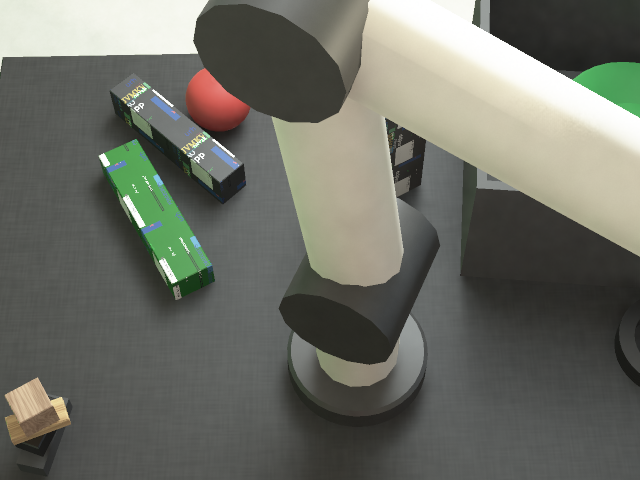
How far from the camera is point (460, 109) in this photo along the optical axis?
30.18 inches

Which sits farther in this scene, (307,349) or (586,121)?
(307,349)

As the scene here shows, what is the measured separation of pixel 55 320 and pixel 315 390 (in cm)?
29.4

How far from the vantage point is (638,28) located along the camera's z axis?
134.5 centimetres

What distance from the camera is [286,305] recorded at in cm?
104.0

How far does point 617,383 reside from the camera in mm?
1211

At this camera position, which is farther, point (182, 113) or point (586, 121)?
point (182, 113)

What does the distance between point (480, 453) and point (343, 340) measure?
222mm

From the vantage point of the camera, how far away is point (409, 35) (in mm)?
757

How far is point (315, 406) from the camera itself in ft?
3.86

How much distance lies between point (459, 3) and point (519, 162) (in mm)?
2010

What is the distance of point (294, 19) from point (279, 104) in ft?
0.29

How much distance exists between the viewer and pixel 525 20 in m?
1.35

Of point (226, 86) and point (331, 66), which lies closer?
point (331, 66)

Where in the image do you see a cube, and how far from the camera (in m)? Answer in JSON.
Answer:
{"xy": [32, 407], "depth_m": 1.103}

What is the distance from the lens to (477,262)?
1250 mm

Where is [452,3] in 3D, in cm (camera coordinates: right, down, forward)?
(30.4, -54.2, 272.0)

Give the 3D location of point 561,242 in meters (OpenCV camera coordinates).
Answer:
(0.245, 0.003, 1.202)
